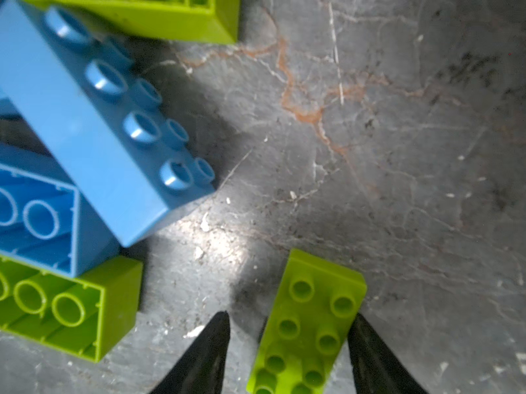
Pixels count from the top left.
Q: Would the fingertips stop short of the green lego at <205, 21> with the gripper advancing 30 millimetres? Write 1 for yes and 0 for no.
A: 0
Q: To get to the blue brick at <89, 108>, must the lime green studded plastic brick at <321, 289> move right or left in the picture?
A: left
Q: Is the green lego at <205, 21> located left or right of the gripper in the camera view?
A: left
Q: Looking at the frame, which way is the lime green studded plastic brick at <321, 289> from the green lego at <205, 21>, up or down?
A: down
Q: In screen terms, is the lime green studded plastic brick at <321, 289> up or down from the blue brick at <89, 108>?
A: down
